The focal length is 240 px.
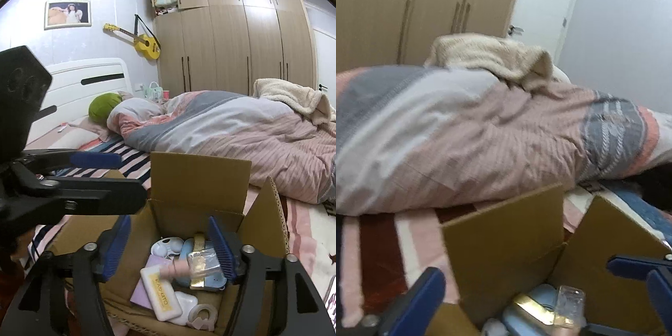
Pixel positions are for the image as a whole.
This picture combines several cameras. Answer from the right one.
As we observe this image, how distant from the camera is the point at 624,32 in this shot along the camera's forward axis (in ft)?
6.411

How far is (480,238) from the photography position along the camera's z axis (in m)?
0.183

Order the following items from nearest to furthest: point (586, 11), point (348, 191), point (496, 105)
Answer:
point (348, 191), point (496, 105), point (586, 11)

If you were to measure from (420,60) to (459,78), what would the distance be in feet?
4.937

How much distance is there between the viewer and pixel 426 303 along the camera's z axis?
8.9cm

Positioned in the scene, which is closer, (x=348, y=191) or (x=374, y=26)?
(x=348, y=191)

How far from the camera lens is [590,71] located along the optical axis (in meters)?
2.447

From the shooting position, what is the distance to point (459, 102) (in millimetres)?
524

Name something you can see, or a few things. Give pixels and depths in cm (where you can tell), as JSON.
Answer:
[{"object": "open cardboard box", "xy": [504, 247], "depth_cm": 20.1}, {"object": "pink pump", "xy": [567, 326], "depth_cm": 20.0}, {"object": "gold band", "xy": [527, 320]}]

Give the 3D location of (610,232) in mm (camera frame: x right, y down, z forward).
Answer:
(101, 61, 211)

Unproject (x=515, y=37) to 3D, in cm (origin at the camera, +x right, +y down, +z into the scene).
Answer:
(7.8, -152.2, 252.0)

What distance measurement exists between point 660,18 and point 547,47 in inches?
57.19

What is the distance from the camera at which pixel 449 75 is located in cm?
55.7

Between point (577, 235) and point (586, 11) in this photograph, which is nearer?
point (577, 235)

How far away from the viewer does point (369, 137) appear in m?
0.392

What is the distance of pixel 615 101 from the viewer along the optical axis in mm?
776

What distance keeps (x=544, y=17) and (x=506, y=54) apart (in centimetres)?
230.2

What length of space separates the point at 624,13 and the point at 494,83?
221.1 centimetres
